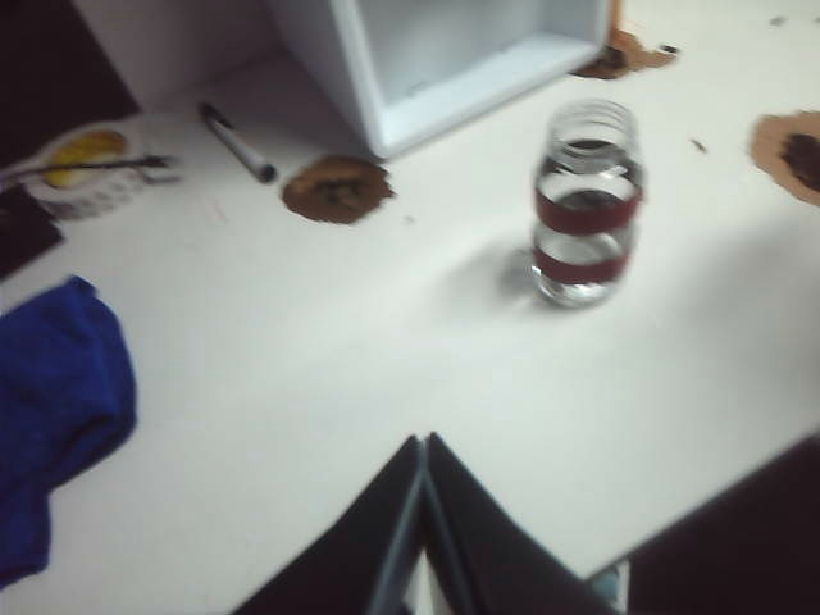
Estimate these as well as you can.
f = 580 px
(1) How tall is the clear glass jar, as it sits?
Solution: approx. 13.2 centimeters
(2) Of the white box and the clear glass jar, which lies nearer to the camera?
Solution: the clear glass jar
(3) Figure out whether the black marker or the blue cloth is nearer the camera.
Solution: the blue cloth
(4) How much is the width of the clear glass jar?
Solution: approx. 5.6 centimeters
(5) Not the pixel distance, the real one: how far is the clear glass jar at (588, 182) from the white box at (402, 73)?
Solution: approx. 27.5 centimeters
